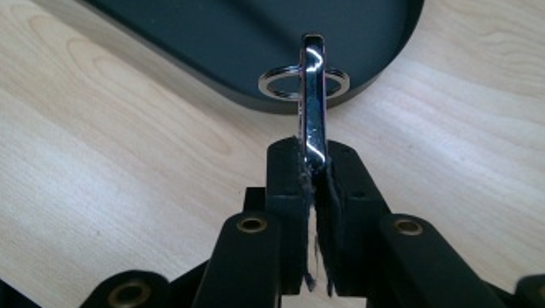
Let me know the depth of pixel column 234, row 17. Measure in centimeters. approx. 22.8 cm
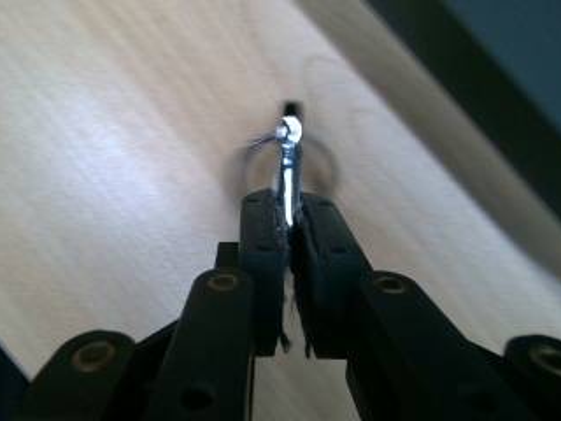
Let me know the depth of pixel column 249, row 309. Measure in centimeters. approx. 6.3 cm
